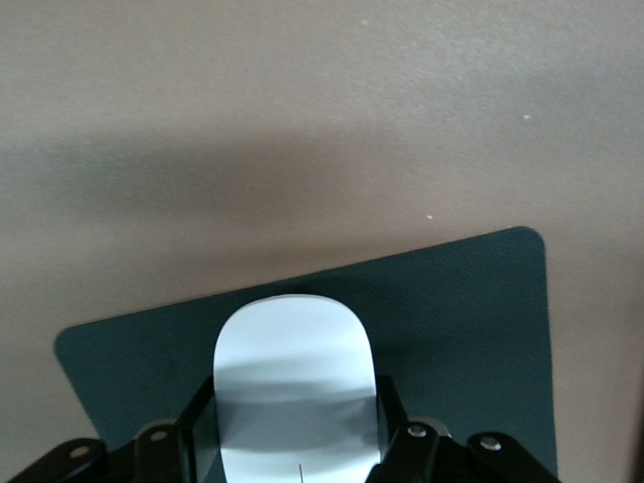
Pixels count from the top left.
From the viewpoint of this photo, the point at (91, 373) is 0.170 m away.
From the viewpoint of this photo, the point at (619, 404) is 0.186 m away.
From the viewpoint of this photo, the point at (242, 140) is 0.144 m away.
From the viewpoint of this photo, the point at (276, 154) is 0.146 m away.
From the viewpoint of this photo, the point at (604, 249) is 0.162 m away.
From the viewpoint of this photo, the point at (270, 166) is 0.147 m away.
